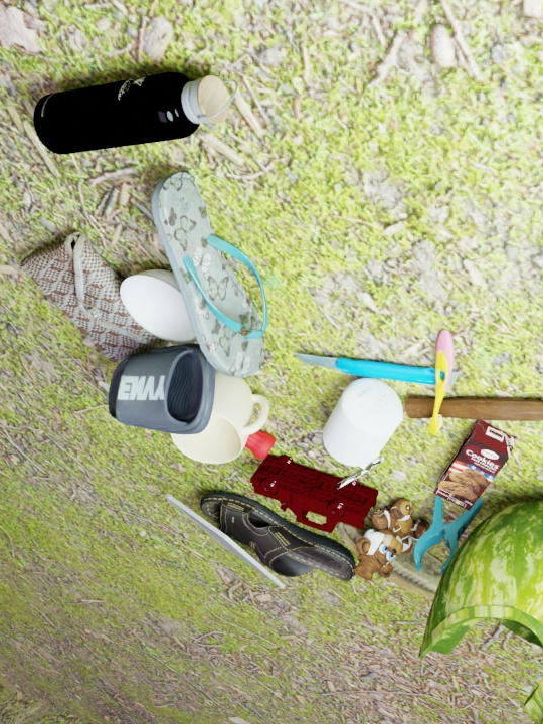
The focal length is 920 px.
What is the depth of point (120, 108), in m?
0.858
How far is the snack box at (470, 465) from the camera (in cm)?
112.4
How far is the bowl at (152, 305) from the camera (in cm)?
110.8
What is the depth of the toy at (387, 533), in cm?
126.7
